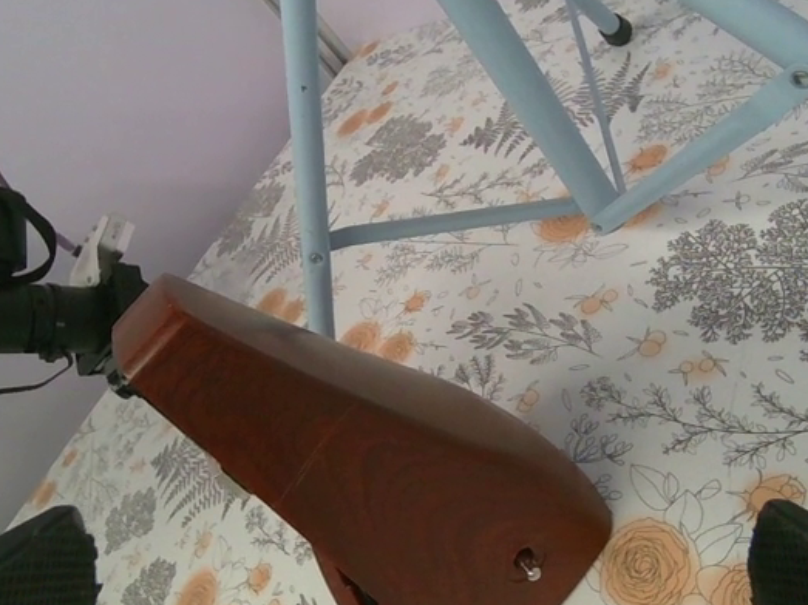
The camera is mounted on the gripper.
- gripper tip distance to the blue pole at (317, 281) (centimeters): 22.9
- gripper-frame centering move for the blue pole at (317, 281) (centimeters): 5.3 to the left, then 5.1 down
